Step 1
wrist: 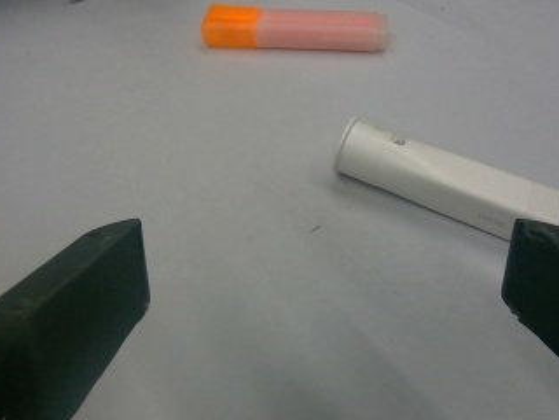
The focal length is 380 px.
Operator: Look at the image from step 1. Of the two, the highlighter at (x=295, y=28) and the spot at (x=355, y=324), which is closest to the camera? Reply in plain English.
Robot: I'd say the spot at (x=355, y=324).
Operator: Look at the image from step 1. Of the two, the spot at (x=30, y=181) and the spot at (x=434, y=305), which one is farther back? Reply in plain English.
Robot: Probably the spot at (x=30, y=181).
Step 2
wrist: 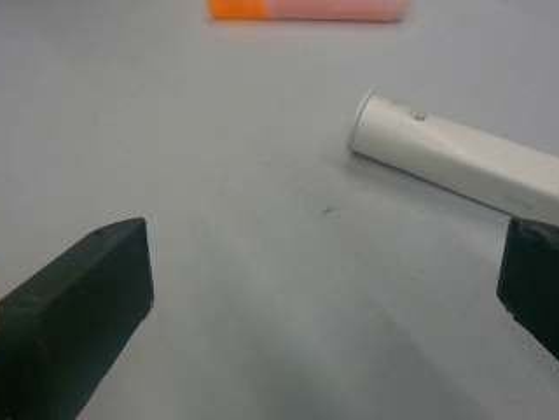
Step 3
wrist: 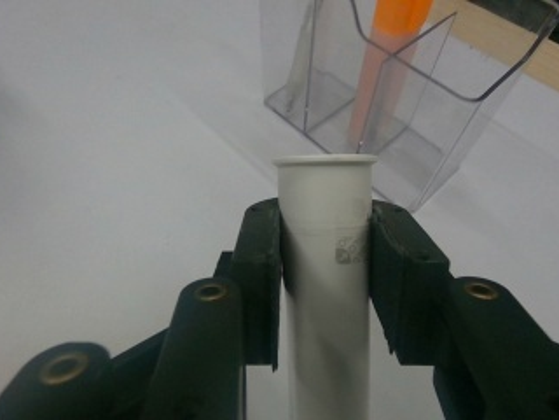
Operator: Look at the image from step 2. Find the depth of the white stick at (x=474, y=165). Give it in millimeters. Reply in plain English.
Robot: The camera is 136 millimeters from the white stick at (x=474, y=165).
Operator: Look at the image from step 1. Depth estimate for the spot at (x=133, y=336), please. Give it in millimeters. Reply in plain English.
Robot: The camera is 142 millimeters from the spot at (x=133, y=336).
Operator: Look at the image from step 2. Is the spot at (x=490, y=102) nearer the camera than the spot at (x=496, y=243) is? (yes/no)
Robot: No
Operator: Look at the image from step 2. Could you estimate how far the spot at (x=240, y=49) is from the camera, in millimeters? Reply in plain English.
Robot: I'd say 216 millimeters.
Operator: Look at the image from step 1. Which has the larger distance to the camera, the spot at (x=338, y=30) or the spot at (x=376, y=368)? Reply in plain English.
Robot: The spot at (x=338, y=30).
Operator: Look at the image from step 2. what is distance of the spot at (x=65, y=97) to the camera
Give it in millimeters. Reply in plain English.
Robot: Close to 206 millimeters.
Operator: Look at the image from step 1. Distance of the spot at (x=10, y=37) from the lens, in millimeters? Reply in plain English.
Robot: Its depth is about 269 millimeters.
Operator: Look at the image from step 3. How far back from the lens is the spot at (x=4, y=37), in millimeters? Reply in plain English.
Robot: Approximately 291 millimeters.
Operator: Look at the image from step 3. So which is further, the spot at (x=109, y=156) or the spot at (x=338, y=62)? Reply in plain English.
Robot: The spot at (x=109, y=156) is the more distant one.
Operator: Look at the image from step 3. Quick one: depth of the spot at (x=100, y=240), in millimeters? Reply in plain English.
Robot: 204 millimeters, roughly.
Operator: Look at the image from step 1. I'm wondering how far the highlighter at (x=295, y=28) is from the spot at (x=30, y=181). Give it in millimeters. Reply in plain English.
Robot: About 169 millimeters.
